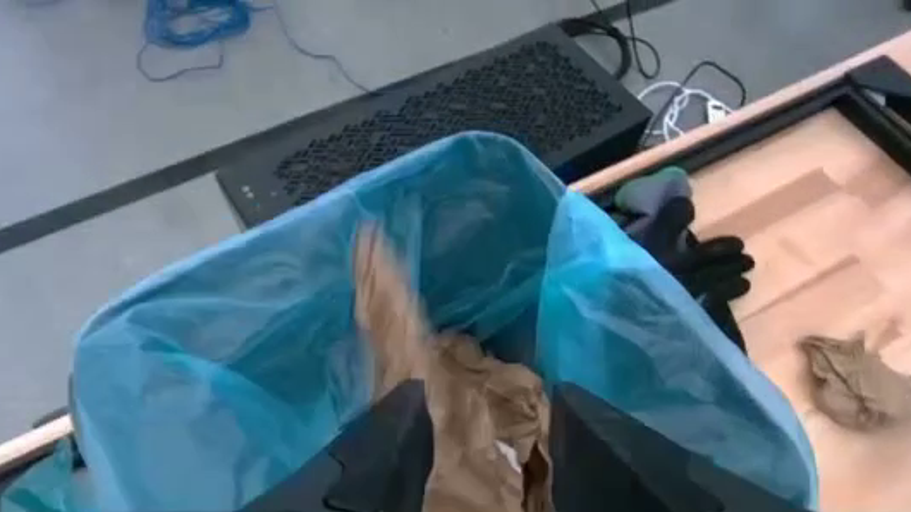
> how far forward must the claw go to be level with the brown paper seen at (485,499)
Give it in mm.
102
> Relative to the claw's center line in the wrist camera, how far up or down is the brown paper seen at (485,499)? Give it in mm. Use signs: + is down.
101
